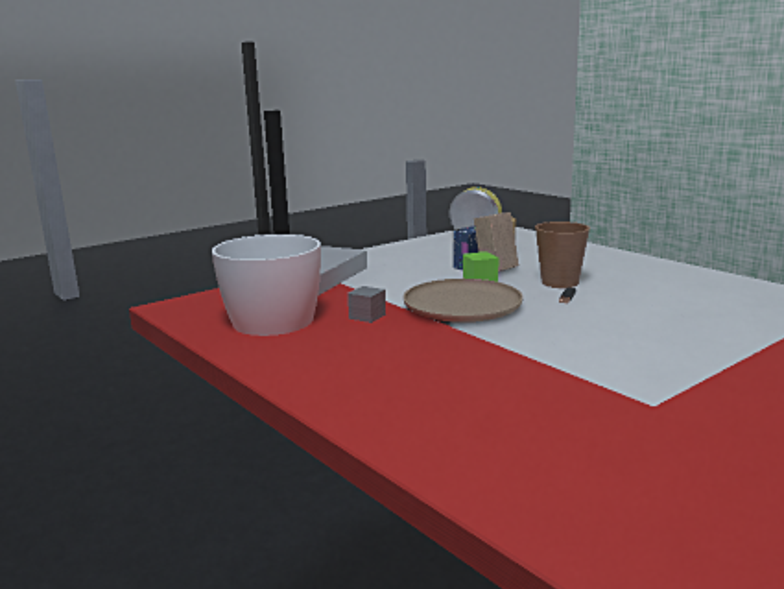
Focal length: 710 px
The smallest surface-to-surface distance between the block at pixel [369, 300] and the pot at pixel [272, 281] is 1.3 inches.
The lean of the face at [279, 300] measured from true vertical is 10 deg.
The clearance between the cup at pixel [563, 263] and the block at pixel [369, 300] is 8.9 inches.
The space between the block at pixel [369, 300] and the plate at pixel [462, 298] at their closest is 0.9 inches.
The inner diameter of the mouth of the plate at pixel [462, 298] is 5.5 inches.
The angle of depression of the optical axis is 18 deg.
